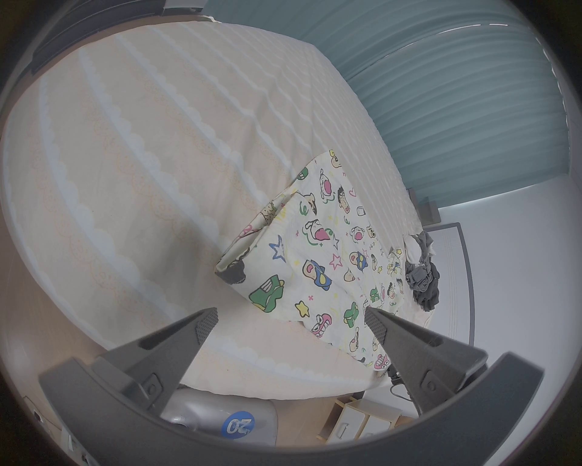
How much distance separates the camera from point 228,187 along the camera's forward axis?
0.160 meters

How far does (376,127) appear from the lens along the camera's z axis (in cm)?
112.8

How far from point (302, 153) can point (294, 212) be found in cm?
14.5

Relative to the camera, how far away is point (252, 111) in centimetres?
20.2

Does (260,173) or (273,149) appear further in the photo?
(273,149)

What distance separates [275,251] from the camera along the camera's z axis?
136 millimetres

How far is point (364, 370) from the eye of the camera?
0.925 feet

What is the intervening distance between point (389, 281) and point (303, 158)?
442 mm

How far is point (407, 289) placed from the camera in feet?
2.112

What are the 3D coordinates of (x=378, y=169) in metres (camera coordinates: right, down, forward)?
(0.389, -0.282, 0.615)

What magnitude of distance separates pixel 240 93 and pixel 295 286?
0.299m

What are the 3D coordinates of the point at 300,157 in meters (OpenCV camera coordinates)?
(0.017, -0.129, 0.251)

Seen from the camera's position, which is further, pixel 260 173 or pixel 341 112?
pixel 341 112

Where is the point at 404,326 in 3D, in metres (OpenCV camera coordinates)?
(0.051, 0.042, 0.054)

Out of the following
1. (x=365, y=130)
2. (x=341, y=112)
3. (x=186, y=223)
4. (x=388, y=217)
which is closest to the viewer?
(x=186, y=223)

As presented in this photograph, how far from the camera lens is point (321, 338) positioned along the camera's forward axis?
0.206 meters

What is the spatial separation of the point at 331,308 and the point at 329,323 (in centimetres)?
2.4

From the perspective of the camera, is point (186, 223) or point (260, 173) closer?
point (186, 223)

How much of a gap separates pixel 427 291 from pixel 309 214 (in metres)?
0.914

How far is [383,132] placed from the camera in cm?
113.7

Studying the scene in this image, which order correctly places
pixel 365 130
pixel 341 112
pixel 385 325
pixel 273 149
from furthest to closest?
pixel 365 130, pixel 341 112, pixel 273 149, pixel 385 325

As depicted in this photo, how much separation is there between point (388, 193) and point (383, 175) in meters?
0.090

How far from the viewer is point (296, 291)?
18.4 cm
